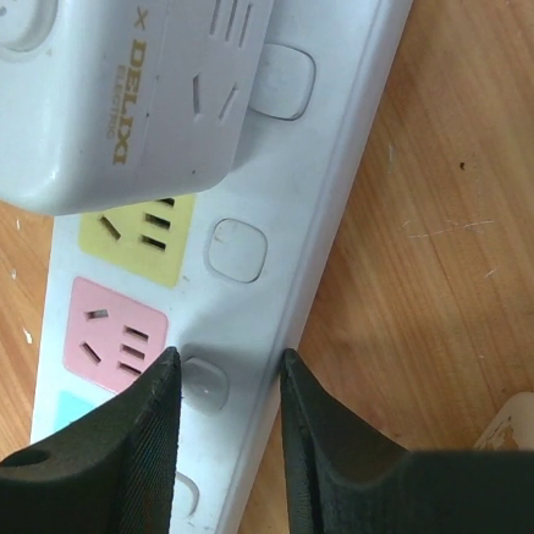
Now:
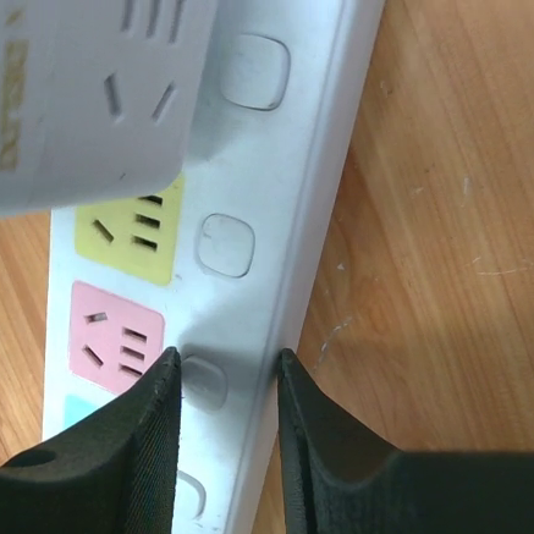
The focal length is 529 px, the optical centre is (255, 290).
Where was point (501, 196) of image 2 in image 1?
[424, 160]
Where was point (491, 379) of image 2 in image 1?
[428, 338]
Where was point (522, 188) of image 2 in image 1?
[442, 152]
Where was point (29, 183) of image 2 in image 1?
moved
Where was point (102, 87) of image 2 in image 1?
moved
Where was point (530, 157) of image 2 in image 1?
[447, 122]
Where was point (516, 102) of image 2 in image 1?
[430, 70]
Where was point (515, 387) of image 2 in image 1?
[450, 345]
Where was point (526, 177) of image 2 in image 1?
[444, 142]
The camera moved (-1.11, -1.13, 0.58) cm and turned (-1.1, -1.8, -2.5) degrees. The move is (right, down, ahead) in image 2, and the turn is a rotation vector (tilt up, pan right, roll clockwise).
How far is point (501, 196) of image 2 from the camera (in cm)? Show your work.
Match in image 1: (424, 160)
Lens distortion: small
With the camera's turn undone = (424, 160) rotated by (1.1, 1.8, 2.5) degrees = (449, 156)
Shift in x = 449 - 501 = -52 px
Pixels from centre = 449 - 255 = 194 px
Depth = (focal length × move right - pixels from centre × move ahead) / shift = (529 × (-1.11) - 194 × 0.58) / (-52) = (-587.19 - 112.52) / (-52) = -699.71 / (-52) = 13.5 cm
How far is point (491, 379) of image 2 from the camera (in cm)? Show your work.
Match in image 1: (428, 338)
Lens distortion: small
With the camera's turn undone = (428, 338) rotated by (1.1, 1.8, 2.5) degrees = (444, 336)
Shift in x = 444 - 491 = -47 px
Pixels from centre = 444 - 255 = 189 px
Depth = (focal length × move right - pixels from centre × move ahead) / shift = (529 × (-1.11) - 189 × 0.58) / (-47) = (-587.19 - 109.62) / (-47) = -696.81 / (-47) = 14.8 cm
